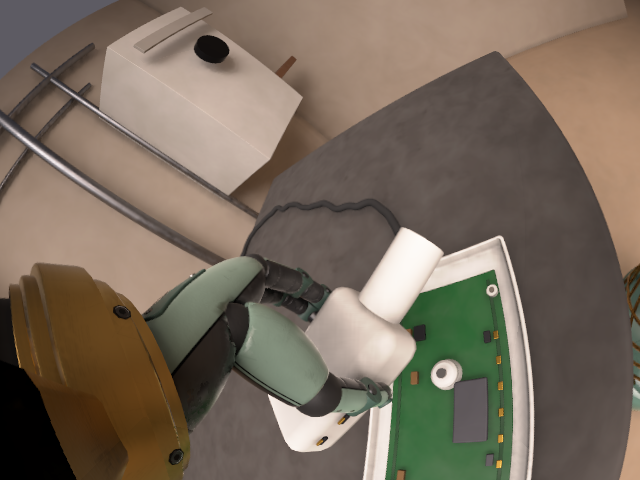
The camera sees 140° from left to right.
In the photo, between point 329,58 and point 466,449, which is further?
point 329,58

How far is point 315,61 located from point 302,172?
1560 millimetres

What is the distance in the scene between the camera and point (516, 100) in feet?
0.972

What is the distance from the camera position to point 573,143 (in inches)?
28.78

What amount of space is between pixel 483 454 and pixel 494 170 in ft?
1.087

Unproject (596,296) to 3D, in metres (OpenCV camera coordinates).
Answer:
(0.251, 0.051, 0.137)

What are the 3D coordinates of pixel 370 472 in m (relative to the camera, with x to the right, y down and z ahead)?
(0.054, 0.250, 0.198)

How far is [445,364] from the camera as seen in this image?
8.25 inches

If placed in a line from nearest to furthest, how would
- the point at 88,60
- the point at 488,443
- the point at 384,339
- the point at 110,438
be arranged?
the point at 110,438, the point at 384,339, the point at 488,443, the point at 88,60

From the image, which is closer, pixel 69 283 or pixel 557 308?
pixel 69 283

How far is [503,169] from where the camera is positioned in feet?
0.912

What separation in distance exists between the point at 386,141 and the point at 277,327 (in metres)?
0.525

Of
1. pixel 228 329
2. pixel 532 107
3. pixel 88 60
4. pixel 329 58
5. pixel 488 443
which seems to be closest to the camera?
pixel 228 329

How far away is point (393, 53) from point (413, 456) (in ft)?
7.066

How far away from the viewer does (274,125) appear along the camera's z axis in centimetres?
123.8

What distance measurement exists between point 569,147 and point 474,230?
0.591 ft

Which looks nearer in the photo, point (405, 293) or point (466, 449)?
point (405, 293)

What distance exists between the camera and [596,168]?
2.016 feet

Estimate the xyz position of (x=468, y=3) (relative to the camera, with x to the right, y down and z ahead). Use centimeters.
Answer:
(98.9, -157.5, 101.9)

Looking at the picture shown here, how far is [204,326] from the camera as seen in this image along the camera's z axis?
0.061 meters

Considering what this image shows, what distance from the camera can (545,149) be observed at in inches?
9.22

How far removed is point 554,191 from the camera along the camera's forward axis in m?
0.210

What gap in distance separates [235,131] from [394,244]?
113.4 cm
